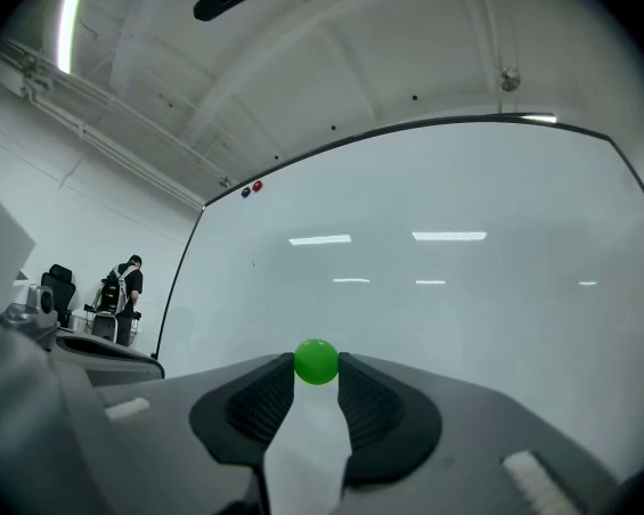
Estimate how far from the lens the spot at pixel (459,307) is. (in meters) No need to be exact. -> 0.13 m
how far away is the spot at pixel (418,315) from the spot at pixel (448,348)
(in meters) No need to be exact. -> 0.04 m
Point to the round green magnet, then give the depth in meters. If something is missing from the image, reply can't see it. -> (317,360), 0.10 m
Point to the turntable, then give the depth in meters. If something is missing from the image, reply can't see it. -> can't see it
